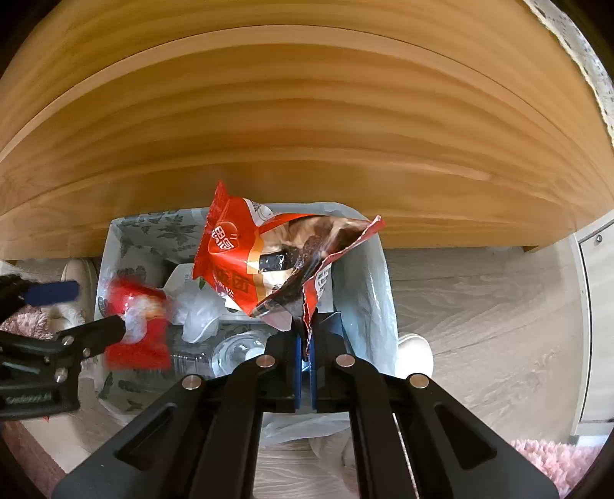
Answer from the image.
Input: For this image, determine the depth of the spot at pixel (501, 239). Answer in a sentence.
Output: Along the camera's viewing axis, the spot at pixel (501, 239) is 12.1 in out.
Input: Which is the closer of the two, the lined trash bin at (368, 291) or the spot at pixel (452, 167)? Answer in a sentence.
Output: Between the lined trash bin at (368, 291) and the spot at pixel (452, 167), the one more in the foreground is the spot at pixel (452, 167).
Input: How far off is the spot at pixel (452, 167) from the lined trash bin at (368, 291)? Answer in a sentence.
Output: Measured in 3D, the distance from the lined trash bin at (368, 291) to the spot at pixel (452, 167) is 4.8 in.
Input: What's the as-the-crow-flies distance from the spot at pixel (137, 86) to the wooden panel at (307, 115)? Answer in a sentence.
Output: The estimated distance from the wooden panel at (307, 115) to the spot at pixel (137, 86) is 3.5 in.
